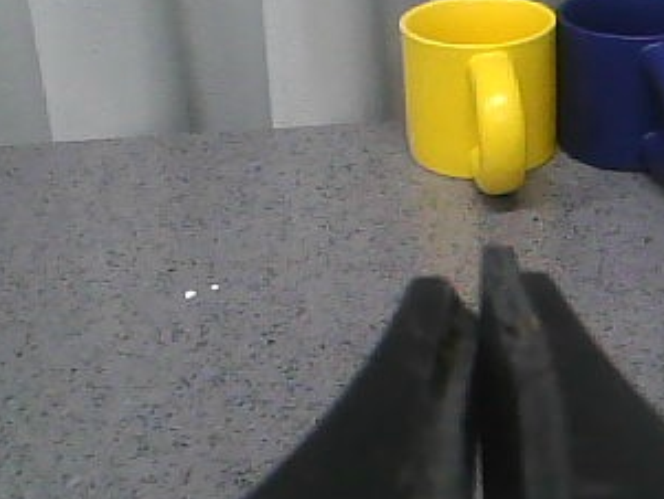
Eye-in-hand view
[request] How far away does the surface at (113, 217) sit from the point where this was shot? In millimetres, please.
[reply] Maybe 603 mm.
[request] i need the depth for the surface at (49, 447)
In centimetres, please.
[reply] The surface at (49, 447) sits about 44.8 cm away.
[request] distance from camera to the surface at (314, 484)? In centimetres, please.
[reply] 7.9 cm or so.
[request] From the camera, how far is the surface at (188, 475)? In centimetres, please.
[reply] Estimated at 42.4 cm.
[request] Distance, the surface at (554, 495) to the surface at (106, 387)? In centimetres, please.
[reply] It comes to 41.3 cm.
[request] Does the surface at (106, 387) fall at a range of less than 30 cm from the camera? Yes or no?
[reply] No.
